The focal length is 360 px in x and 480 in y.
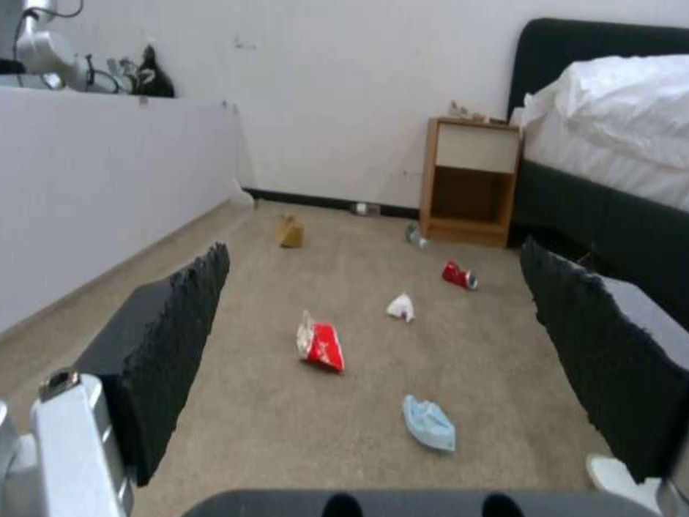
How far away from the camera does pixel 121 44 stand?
2.029 m

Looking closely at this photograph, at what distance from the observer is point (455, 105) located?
1.801m

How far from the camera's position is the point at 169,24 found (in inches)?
77.99

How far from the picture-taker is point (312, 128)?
6.582 feet

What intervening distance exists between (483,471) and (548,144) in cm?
115.1

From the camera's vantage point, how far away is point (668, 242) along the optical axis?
31.78 inches

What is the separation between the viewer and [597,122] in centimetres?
107.3

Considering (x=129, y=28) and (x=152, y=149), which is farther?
(x=129, y=28)

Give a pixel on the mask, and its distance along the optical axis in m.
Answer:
(430,423), 0.642 m

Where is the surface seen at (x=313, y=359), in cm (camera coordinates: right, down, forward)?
(-7.2, 17.8, 83.5)

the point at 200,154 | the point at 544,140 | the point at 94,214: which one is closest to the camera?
the point at 94,214

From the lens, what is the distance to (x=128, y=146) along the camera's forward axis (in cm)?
115.3

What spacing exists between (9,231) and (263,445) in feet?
2.267

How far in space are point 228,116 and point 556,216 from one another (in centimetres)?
161.0

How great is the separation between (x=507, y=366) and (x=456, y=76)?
1.359 m

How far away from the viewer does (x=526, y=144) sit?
1.606 metres

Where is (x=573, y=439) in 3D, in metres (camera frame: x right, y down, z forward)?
(0.457, 0.271, 0.699)

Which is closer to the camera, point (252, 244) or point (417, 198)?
point (252, 244)
